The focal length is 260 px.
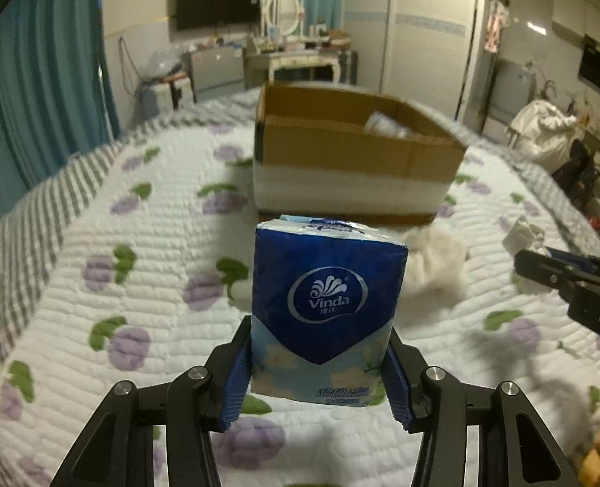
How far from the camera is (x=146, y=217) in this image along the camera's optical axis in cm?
27.1

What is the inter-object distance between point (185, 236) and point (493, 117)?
11.435ft

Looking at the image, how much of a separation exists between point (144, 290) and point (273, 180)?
0.530 feet

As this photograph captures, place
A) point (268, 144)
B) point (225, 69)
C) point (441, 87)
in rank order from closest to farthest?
point (268, 144), point (225, 69), point (441, 87)

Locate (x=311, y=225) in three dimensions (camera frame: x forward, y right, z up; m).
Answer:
(0.089, 0.004, 0.006)

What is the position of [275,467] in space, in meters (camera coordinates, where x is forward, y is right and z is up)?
(0.112, -0.016, -0.129)

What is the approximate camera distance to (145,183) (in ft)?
1.013

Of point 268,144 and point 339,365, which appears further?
point 268,144

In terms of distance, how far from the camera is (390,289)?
0.080 m

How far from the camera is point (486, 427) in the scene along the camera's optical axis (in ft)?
0.168

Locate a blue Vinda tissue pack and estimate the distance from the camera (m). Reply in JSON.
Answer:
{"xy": [326, 311], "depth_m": 0.081}

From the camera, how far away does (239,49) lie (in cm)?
148.6

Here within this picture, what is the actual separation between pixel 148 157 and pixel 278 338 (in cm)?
38.7

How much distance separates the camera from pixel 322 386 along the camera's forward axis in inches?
3.42

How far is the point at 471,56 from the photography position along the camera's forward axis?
1369mm

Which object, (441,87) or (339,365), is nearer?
(339,365)

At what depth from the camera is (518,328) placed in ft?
0.532

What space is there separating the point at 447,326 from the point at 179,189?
1.080ft
